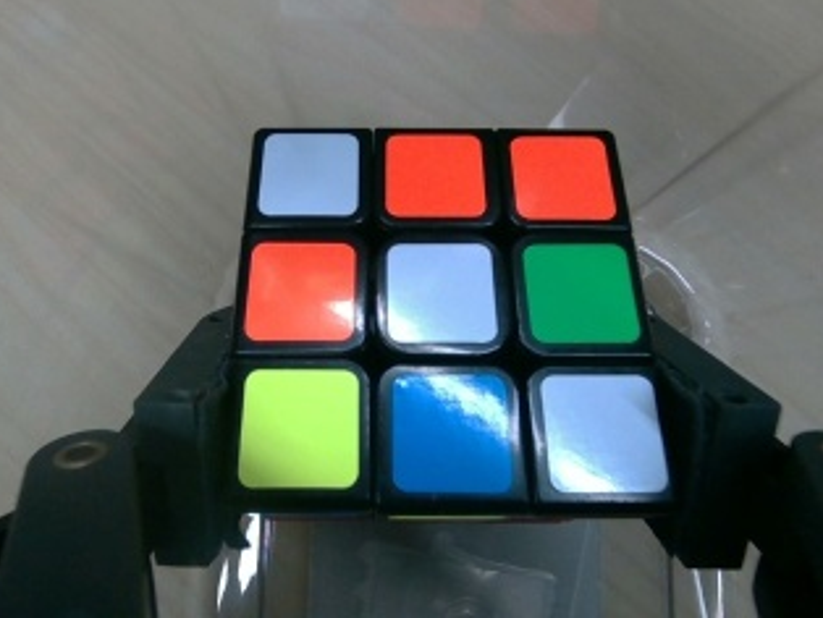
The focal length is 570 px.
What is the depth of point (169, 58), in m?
0.161
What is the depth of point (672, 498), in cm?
7.1
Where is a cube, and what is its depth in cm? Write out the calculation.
Location: (436, 310)
Endpoints: (237, 323), (646, 323)
Span in the image = 646 - 237 = 409 px
True span ≈ 5.7 cm
Depth = focal length * true span / span in the image = 570 * 5.7 / 409 = 7.9 cm
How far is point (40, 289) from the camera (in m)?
0.151
